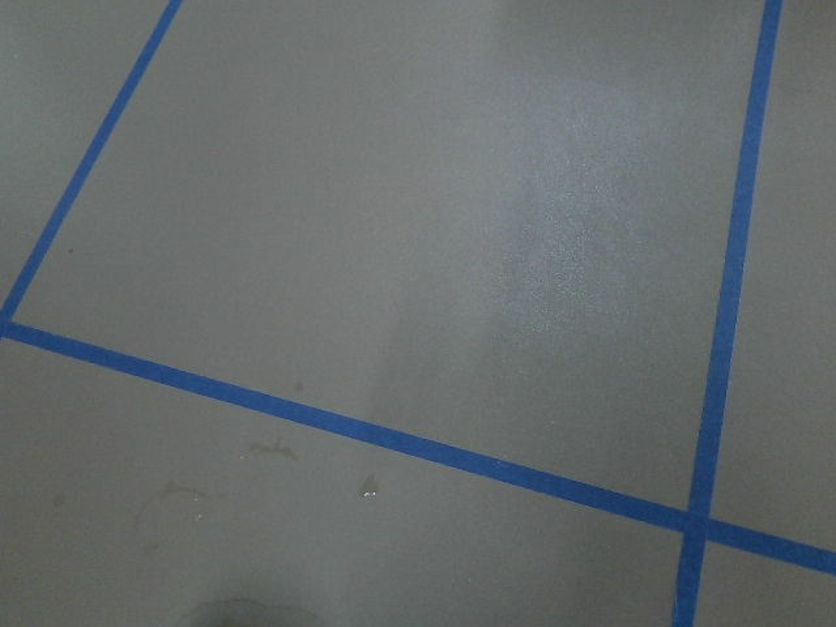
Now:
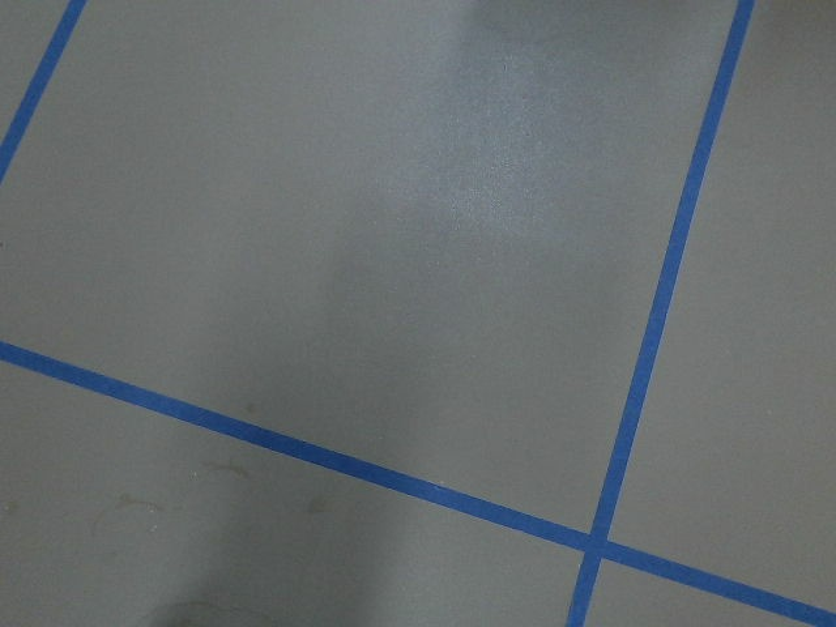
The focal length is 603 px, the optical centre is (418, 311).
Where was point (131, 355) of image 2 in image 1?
[183, 342]
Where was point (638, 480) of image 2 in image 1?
[738, 446]
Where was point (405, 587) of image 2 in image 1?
[473, 579]
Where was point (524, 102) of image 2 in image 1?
[563, 81]
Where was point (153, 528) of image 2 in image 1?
[197, 517]
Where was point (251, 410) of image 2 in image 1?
[300, 389]
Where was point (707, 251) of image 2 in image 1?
[779, 199]
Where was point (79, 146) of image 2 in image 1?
[145, 160]
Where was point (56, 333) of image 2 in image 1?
[114, 325]
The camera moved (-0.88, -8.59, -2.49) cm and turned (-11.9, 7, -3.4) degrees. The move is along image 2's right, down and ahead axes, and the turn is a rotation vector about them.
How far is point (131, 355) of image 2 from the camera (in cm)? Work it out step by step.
Same point in image 1: (183, 342)
Lens distortion: small
Without the rotation = (183, 342) rotated by (11.9, -7, 3.4) degrees = (92, 197)
Shift in y = 197 - 355 = -158 px
Pixels from centre = 197 - 311 = -114 px
Depth = (focal length * move down - pixels from centre * move ahead) / shift = (603 * (-8.59) - (-114) * (-2.49)) / (-158) = (-5179.77 - 283.86) / (-158) = -5463.63 / (-158) = 34.6 cm
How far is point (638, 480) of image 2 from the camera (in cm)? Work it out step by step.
Same point in image 1: (738, 446)
Lens distortion: small
Without the rotation = (738, 446) rotated by (11.9, -7, 3.4) degrees = (638, 330)
Shift in y = 330 - 480 = -150 px
Pixels from centre = 330 - 311 = 19 px
Depth = (focal length * move down - pixels from centre * move ahead) / shift = (603 * (-8.59) - 19 * (-2.49)) / (-150) = (-5179.77 - (-47.31)) / (-150) = -5132.46 / (-150) = 34.2 cm
